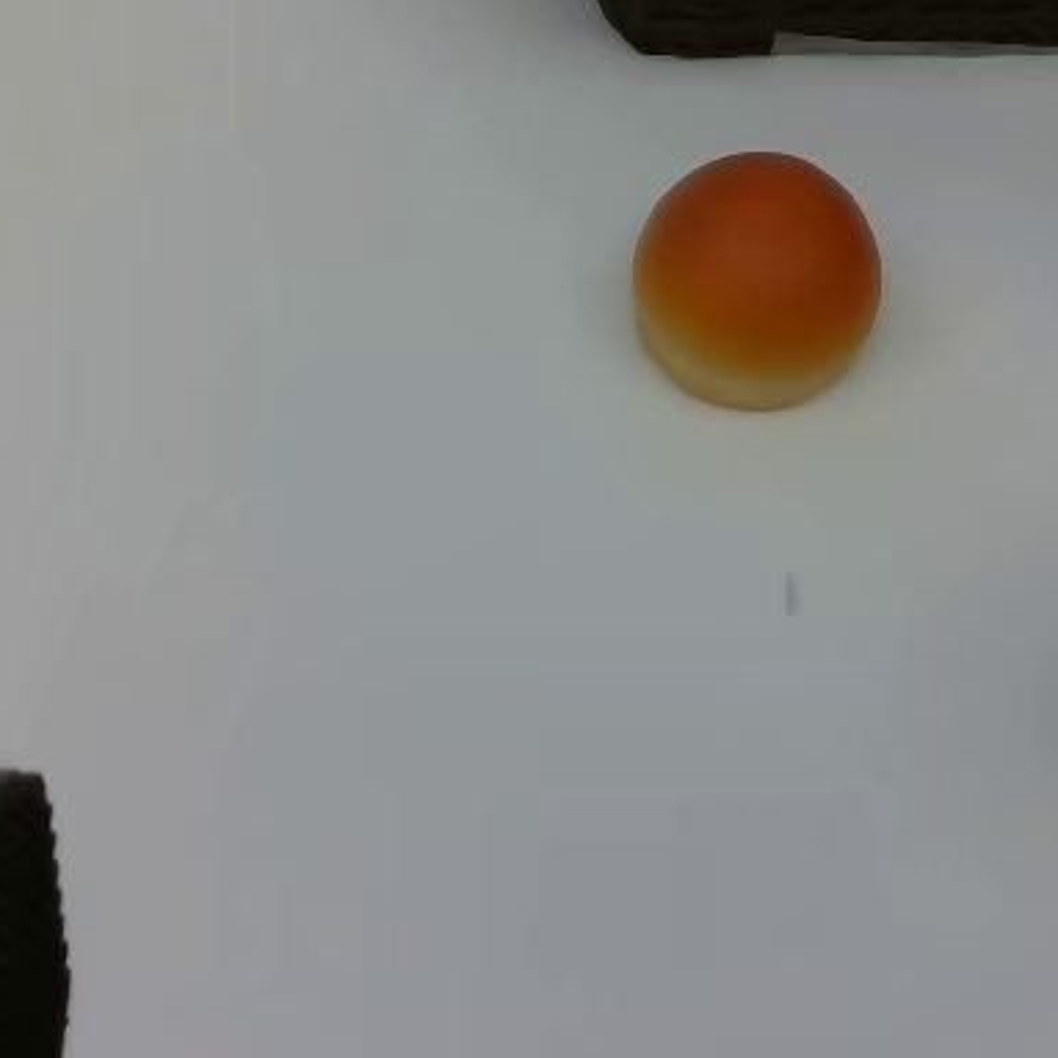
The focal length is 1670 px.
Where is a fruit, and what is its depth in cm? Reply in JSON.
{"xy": [758, 280], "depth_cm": 42.4}
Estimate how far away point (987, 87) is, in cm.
52.3
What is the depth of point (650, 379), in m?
0.46
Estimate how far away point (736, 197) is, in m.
0.43
